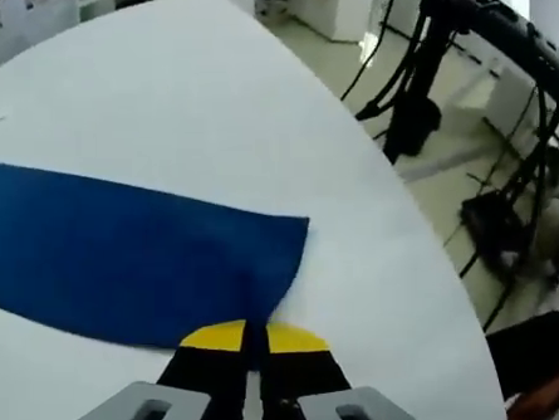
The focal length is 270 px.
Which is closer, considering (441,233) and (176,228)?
(176,228)

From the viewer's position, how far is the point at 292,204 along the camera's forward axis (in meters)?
0.174

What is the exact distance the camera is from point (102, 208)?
0.503ft

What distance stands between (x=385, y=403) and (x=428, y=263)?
0.401 feet

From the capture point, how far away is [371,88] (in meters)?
1.782

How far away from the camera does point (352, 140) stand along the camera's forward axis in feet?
0.708

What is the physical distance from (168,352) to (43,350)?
8.9 centimetres

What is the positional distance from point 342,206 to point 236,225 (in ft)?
0.233

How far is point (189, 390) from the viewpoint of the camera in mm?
61

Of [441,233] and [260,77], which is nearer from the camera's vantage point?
[260,77]

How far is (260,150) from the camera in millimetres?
201

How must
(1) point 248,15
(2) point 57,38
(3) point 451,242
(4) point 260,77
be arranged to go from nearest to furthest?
(4) point 260,77 → (1) point 248,15 → (2) point 57,38 → (3) point 451,242

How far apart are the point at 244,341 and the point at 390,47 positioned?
328.4cm

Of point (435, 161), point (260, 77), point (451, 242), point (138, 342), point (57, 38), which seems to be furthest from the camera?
point (435, 161)

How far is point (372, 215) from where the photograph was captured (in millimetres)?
173

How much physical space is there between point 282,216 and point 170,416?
0.419 feet

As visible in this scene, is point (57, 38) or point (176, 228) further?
point (57, 38)

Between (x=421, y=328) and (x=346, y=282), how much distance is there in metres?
0.056

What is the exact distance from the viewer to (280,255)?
146 mm

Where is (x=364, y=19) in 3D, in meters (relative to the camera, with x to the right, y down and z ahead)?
(0.940, -1.914, 2.123)

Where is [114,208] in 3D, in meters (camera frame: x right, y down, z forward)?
(-0.110, 0.000, 0.155)

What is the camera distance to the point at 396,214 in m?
0.175

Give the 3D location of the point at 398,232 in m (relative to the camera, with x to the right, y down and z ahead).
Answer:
(0.080, 0.015, 0.167)
